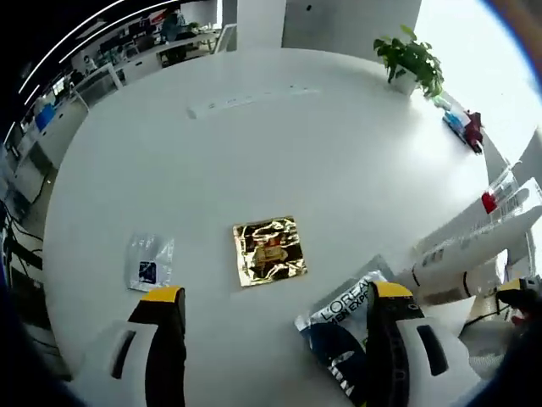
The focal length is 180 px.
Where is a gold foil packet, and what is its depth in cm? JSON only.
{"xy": [269, 254], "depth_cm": 16.7}
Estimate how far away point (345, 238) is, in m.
0.18
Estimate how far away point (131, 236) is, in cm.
16.0
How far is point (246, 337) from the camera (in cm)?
12.6
